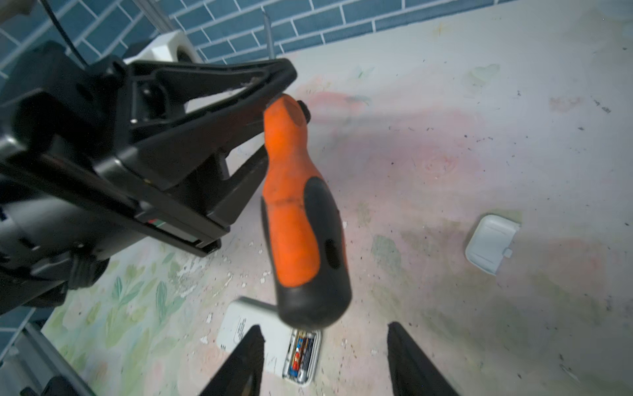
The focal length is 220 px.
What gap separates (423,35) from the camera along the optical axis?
40.3 cm

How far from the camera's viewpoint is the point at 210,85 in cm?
11.7

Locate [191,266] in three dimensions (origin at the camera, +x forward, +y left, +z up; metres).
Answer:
(0.369, 0.217, -0.091)

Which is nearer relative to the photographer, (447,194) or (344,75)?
(447,194)

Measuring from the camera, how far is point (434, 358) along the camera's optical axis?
206 millimetres

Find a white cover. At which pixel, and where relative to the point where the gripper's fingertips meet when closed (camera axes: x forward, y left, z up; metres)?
(492, 243), offset (0.133, -0.174, 0.017)

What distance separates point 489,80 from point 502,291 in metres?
0.270

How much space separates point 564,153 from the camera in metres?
0.241

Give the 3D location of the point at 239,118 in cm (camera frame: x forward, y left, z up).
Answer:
(10.2, 3.8, 3.8)

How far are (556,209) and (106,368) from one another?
62.5 centimetres

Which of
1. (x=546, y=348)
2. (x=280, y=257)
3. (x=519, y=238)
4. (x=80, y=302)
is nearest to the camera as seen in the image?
(x=280, y=257)

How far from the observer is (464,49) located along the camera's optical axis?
1.165 ft

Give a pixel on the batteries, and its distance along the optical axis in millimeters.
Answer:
(300, 353), 238 millimeters

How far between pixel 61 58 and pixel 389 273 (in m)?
0.272

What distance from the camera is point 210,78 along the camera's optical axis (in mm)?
115

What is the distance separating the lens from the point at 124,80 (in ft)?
0.337

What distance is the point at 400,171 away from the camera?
302 millimetres

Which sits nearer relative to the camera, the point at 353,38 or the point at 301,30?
the point at 353,38

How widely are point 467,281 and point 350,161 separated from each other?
20.5 centimetres
